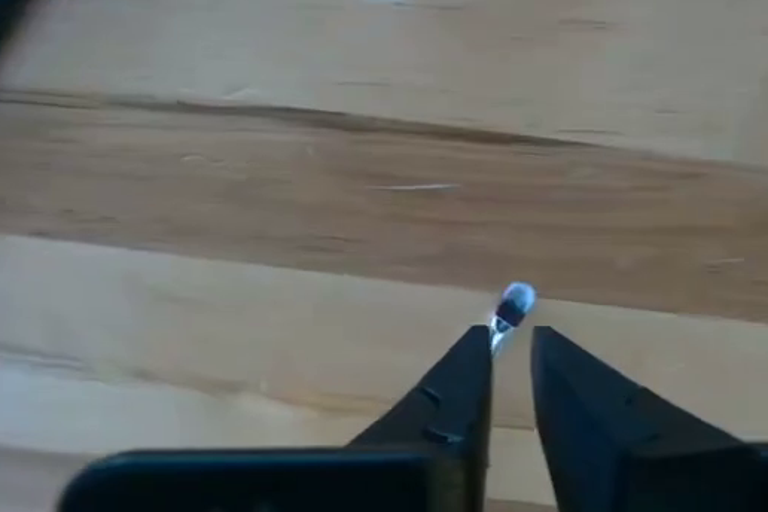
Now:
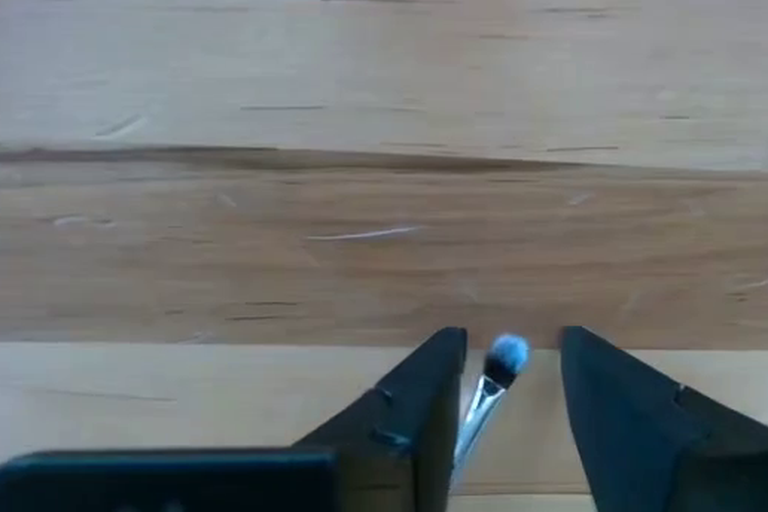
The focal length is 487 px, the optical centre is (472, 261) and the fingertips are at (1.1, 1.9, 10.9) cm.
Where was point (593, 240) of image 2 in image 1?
[592, 208]
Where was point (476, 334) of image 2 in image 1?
[491, 279]
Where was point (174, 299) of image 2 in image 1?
[261, 227]
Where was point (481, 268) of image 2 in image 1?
[500, 223]
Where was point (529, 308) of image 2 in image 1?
[536, 260]
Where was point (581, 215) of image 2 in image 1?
[585, 186]
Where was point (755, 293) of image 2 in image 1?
[728, 268]
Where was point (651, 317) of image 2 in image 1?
[636, 279]
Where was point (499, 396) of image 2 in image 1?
[509, 333]
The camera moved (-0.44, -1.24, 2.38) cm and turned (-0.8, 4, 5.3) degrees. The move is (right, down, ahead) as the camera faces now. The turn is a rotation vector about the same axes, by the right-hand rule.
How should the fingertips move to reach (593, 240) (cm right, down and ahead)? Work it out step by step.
Same point in image 1: (592, 208)
Lens distortion: small
Without the rotation = (592, 208) rotated by (0.8, -4, -5.3) degrees = (551, 193)
Parallax in y = 193 − 240 = -47 px
Pixels from centre = 193 − 261 = -68 px
Depth = (focal length × move down − pixels from centre × move ahead) / parallax = (487 × (-1.24) − (-68) × 2.38) / (-47) = (-603.88 − (-161.84)) / (-47) = -442.04 / (-47) = 9.4 cm
Right of the camera = (x − centre x) × depth / focal length = (593 − 472) × 9.4 / 487 = 2.3 cm
Down from the camera = (y − centre y) × depth / focal length = (240 − 261) × 9.4 / 487 = -0.4 cm
From the fingertips = (right, down, depth) − fingertips = (2.3, -0.4, 9.4) − (1.1, 1.9, 10.9) = (1.2, -2.3, -1.5) cm
Between the fingers? no
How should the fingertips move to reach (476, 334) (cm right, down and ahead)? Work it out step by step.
Same point in image 1: (491, 279)
Lens distortion: small
Without the rotation = (491, 279) rotated by (0.8, -4, -5.3) degrees = (458, 272)
Parallax in y = 272 − 334 = -62 px
Pixels from centre = 272 − 261 = 11 px
Depth = (focal length × move down − pixels from centre × move ahead) / parallax = (487 × (-1.24) − 11 × 2.38) / (-62) = (-603.88 − 26.18) / (-62) = -630.06 / (-62) = 10.2 cm
Right of the camera = (x − centre x) × depth / focal length = (476 − 472) × 10.2 / 487 = 0.1 cm
Down from the camera = (y − centre y) × depth / focal length = (334 − 261) × 10.2 / 487 = 1.5 cm
From the fingertips = (right, down, depth) − fingertips = (0.1, 1.5, 10.2) − (1.1, 1.9, 10.9) = (-1.0, -0.4, -0.7) cm
Between the fingers? yes
